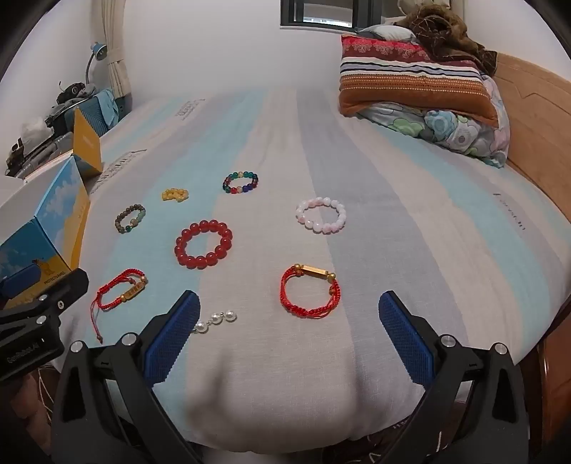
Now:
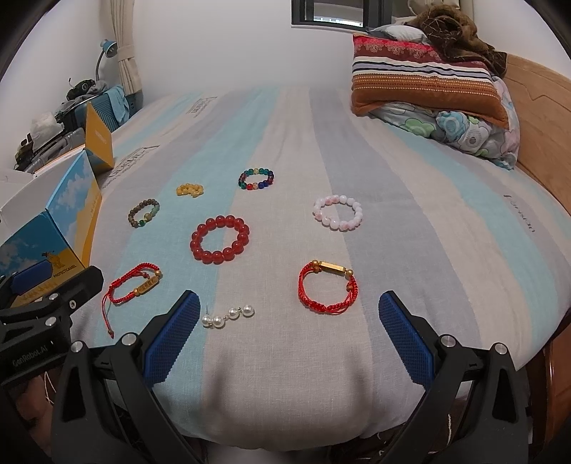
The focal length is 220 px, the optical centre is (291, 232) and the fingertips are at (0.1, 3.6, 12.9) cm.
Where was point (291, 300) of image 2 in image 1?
[271, 305]
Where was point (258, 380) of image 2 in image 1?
[239, 385]
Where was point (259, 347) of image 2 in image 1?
[240, 352]
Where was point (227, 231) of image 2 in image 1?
[210, 235]
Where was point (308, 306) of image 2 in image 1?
[290, 310]
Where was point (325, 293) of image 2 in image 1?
[307, 297]
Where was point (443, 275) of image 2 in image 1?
[428, 277]
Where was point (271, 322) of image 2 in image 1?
[252, 328]
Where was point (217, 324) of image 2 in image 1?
[201, 329]
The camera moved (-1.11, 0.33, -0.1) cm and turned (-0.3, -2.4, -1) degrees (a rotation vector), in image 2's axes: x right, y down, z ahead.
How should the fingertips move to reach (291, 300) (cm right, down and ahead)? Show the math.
Same point in image 1: (271, 305)
Lens distortion: too large to triangulate
Depth: about 20.6 cm
Right of the camera: about 0.0 cm
Down from the camera: about 6.6 cm
Offset = (right, down, depth) - fingertips = (0.0, 6.6, 20.6) - (0.1, 3.6, 12.9) = (-0.1, 3.0, 7.7) cm
Would the fingertips close on that exact spot? no
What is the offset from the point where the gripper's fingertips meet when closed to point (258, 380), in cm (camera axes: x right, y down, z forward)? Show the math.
Same point in image 1: (239, 385)
Lens distortion: too large to triangulate
Depth: about 14.9 cm
Right of the camera: about -2.7 cm
Down from the camera: about 12.1 cm
Offset = (right, down, depth) - fingertips = (-2.7, 12.1, 14.9) - (0.1, 3.6, 12.9) = (-2.8, 8.5, 2.0) cm
Would the fingertips close on that exact spot? no
